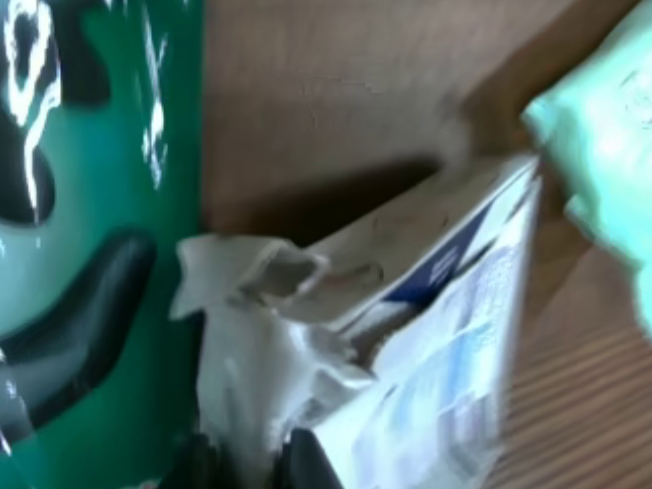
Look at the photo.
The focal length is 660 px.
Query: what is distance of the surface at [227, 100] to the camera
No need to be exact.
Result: 6 inches
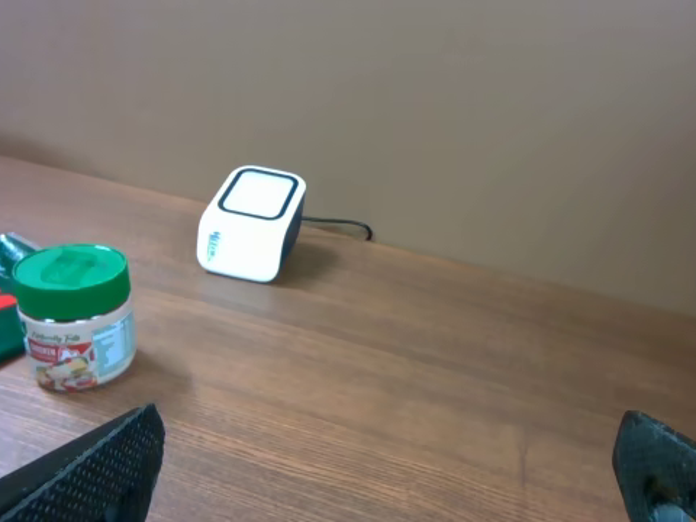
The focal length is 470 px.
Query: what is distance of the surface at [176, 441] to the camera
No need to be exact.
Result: 12 inches
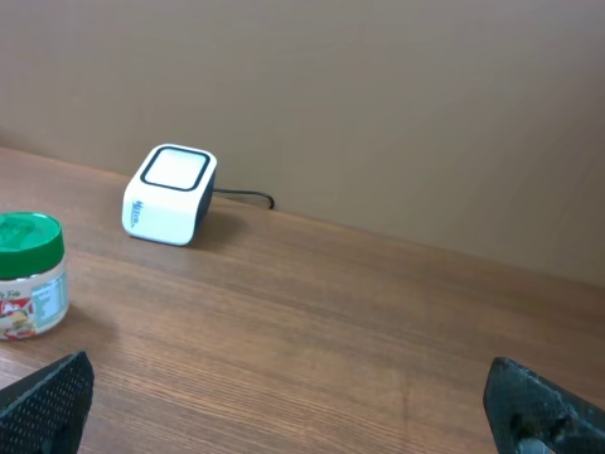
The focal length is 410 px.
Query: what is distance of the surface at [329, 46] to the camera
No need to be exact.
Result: 21 inches
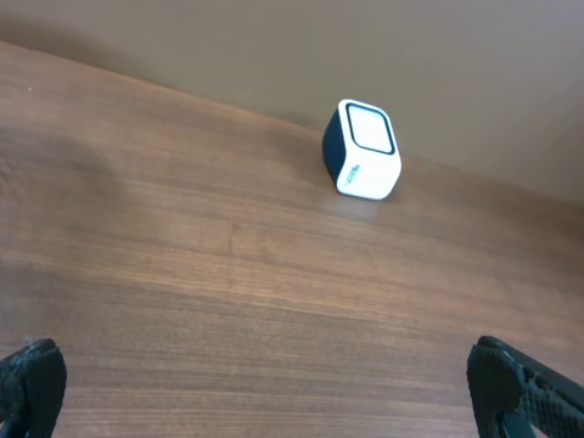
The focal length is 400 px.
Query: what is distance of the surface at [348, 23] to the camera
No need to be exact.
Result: 23 inches
